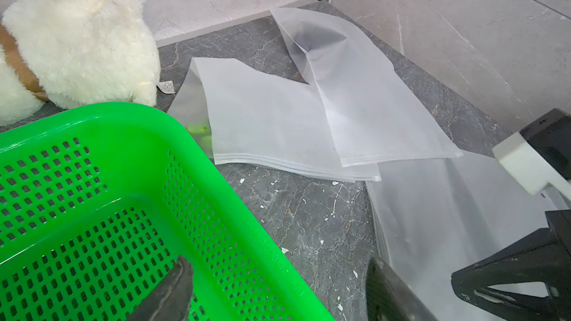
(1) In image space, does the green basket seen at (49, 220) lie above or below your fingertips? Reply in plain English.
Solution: The green basket seen at (49, 220) appears above the fingertips in the shot.
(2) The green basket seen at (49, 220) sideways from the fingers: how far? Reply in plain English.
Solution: Lining my fingers up with the green basket takes a sideways move of 8.0 inches left.
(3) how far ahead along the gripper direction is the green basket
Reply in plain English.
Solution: The approach depth from the fingertips to the green basket is about 4.5 inches.
